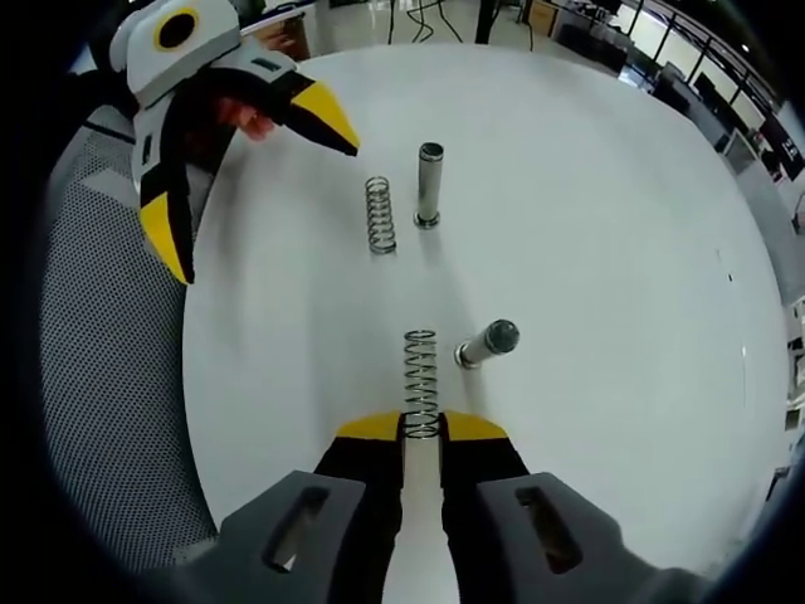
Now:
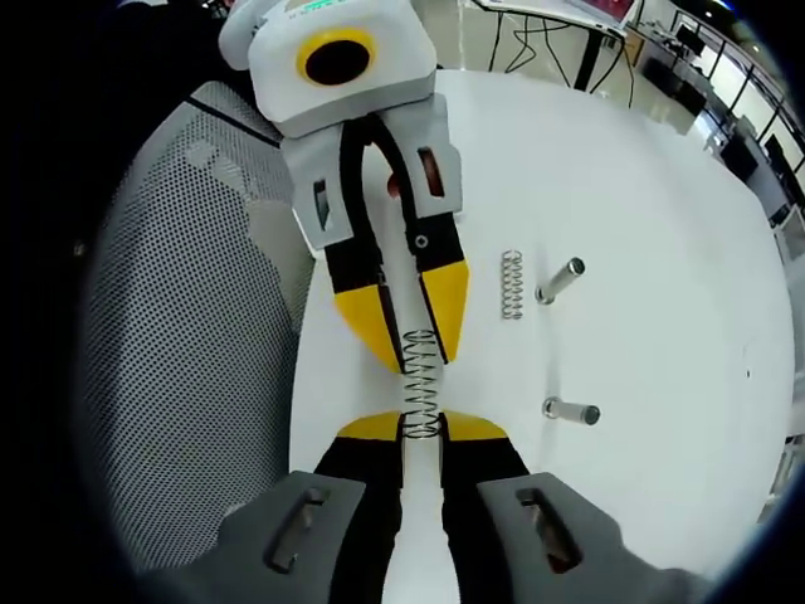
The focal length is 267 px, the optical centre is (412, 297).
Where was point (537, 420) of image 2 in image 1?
[451, 375]
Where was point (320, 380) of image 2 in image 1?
[200, 372]
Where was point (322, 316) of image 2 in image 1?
[197, 304]
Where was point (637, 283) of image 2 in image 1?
[554, 190]
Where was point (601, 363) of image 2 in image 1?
[528, 283]
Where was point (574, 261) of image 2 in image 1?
[425, 147]
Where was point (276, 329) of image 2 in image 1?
[167, 331]
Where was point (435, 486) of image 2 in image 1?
hidden
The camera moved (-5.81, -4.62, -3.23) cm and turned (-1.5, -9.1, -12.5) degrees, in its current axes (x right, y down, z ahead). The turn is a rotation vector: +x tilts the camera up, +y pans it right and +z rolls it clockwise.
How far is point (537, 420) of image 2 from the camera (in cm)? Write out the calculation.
In image 1: (451, 375)
Lens distortion: too large to triangulate
Depth ≈ 16.2 cm
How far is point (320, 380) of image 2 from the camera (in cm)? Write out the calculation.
In image 1: (200, 372)
Lens distortion: too large to triangulate
Depth ≈ 18.8 cm
